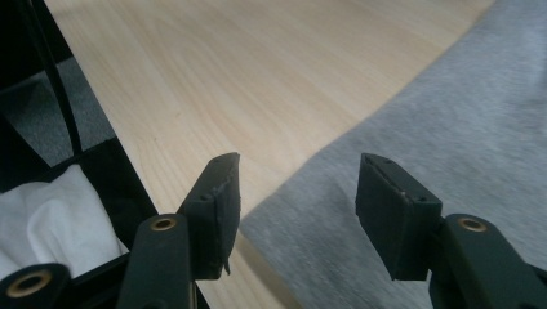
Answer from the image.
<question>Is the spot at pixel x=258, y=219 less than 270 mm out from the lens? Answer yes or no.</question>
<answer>Yes</answer>
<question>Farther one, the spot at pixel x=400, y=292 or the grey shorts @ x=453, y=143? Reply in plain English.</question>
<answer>Ranking the spot at pixel x=400, y=292 and the grey shorts @ x=453, y=143 by depth, the farther comes out as the grey shorts @ x=453, y=143.</answer>
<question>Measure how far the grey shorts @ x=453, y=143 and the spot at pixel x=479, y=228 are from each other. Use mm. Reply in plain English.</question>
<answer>As the crow flies, the grey shorts @ x=453, y=143 to the spot at pixel x=479, y=228 is 90 mm.</answer>
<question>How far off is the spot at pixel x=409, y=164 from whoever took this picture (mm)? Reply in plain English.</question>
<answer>Along the camera's viewing axis, the spot at pixel x=409, y=164 is 135 mm out.</answer>
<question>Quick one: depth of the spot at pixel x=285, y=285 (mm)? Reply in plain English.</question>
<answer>The spot at pixel x=285, y=285 lies at roughly 113 mm from the camera.</answer>
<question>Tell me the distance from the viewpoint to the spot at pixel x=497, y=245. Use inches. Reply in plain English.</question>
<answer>Measured from the camera, the spot at pixel x=497, y=245 is 2.3 in away.</answer>
